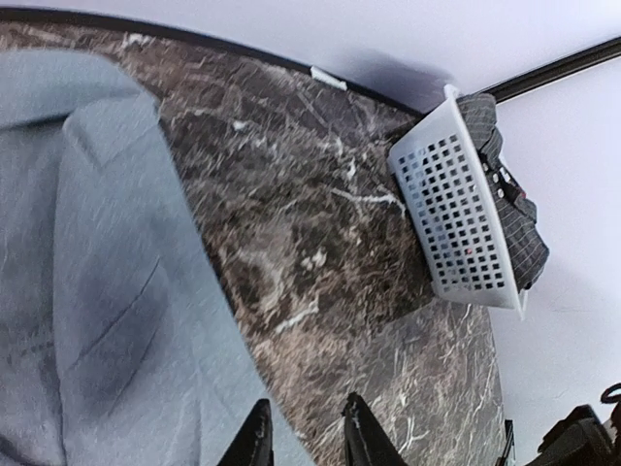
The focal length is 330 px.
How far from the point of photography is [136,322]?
0.12m

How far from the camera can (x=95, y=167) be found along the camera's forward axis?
0.379 ft

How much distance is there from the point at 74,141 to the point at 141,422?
4.60 inches

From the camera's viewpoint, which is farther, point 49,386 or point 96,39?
point 96,39

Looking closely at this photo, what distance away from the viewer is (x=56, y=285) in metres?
0.10

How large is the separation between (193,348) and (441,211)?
284 mm

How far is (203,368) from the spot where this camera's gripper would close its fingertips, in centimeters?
7.0

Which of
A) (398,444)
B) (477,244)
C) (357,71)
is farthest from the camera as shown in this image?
(357,71)

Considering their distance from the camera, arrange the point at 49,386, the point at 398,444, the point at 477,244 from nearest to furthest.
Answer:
the point at 49,386, the point at 398,444, the point at 477,244

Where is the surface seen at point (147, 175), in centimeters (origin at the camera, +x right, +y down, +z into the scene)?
(-6.8, -2.6, 13.5)

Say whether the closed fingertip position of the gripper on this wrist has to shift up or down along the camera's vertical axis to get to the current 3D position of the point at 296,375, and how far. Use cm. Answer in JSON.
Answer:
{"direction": "down", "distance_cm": 3.5}

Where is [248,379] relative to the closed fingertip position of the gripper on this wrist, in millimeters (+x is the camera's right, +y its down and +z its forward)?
(-30, 21, 69)

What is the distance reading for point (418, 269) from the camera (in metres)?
0.36

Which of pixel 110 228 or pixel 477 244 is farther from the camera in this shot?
pixel 477 244

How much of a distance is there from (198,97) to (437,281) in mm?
316

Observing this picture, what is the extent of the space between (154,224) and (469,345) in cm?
47.3

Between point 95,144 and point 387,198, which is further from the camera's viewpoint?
point 387,198

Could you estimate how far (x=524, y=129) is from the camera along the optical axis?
21.38 inches

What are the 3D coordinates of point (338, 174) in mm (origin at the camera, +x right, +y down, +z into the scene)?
(32, -53, 289)

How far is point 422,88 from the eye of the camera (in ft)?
1.61

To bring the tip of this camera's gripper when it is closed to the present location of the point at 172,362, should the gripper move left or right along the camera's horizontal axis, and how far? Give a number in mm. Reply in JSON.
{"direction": "left", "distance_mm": 58}

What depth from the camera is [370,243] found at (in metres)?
0.30

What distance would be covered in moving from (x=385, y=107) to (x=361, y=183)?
174 millimetres

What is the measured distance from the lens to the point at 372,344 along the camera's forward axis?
0.866 ft

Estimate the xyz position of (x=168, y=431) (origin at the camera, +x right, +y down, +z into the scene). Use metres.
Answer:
(-0.057, 0.084, 0.117)

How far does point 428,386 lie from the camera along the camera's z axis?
320mm

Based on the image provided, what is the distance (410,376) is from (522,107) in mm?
573
